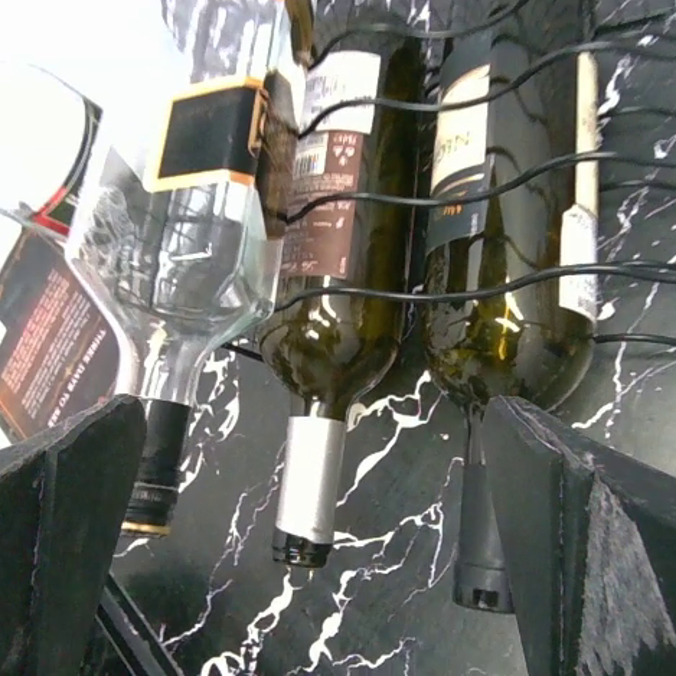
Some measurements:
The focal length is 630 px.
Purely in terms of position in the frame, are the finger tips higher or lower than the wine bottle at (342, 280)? lower
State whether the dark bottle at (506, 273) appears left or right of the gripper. right
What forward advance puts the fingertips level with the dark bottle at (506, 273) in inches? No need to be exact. 4
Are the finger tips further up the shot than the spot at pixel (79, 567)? yep
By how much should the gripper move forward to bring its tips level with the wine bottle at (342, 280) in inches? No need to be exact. 5
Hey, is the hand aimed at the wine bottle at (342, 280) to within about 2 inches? nope
